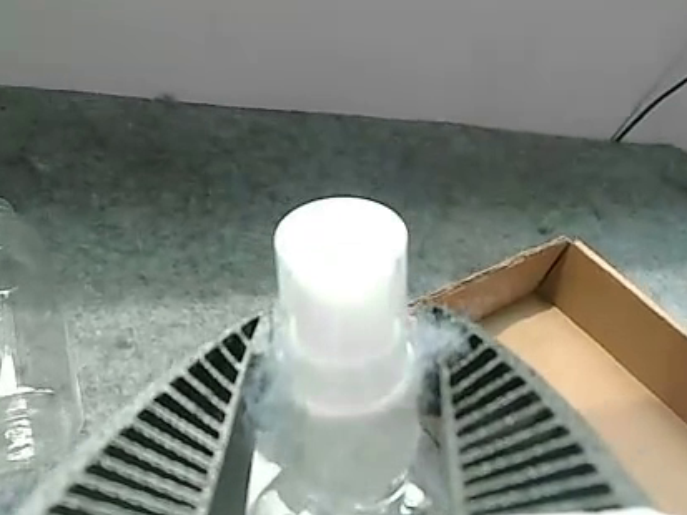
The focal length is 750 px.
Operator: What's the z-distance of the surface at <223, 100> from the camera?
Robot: 48.9 cm
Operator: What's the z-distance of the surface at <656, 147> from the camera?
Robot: 73.1 cm
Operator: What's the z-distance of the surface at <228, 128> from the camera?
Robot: 46.8 cm
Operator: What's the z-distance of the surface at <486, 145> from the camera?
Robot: 59.3 cm
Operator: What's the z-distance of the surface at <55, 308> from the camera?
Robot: 32.1 cm
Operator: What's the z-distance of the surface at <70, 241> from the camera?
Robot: 35.3 cm
